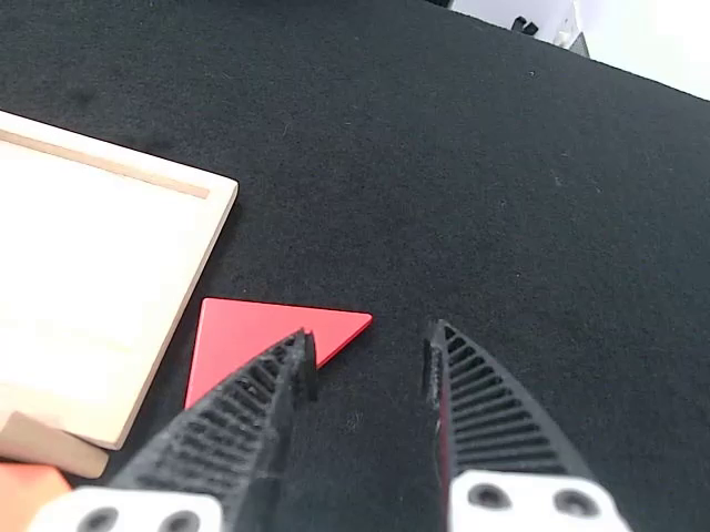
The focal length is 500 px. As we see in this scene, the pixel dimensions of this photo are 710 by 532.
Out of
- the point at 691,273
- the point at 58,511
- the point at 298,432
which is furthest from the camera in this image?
the point at 691,273

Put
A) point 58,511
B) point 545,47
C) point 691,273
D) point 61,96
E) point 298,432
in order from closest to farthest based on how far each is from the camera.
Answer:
point 58,511, point 298,432, point 61,96, point 691,273, point 545,47

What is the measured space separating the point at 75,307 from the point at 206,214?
62 mm

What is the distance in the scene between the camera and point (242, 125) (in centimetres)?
25.5

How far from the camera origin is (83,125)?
0.766 ft

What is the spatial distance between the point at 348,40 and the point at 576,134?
152 millimetres

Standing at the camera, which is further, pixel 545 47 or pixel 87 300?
pixel 545 47

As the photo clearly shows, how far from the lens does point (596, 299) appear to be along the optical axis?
247 mm

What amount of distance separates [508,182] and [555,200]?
0.028 m

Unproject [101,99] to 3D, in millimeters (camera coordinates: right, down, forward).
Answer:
(-119, -77, 244)

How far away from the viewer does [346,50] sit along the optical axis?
0.307 m

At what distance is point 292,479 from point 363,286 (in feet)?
0.273

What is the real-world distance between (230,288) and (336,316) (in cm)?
4.5

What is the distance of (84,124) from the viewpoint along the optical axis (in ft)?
0.767

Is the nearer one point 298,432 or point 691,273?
point 298,432

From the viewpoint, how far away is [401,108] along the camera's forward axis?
290 millimetres

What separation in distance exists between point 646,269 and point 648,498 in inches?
4.67

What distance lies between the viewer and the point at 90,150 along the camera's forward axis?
21.9 centimetres

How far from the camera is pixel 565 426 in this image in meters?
0.206

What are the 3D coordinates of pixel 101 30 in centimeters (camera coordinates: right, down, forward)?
(-13.2, -12.2, 27.0)

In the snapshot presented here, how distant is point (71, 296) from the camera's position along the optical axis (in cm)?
18.8

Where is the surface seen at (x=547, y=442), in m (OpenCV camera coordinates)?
(0.036, 0.033, 0.092)
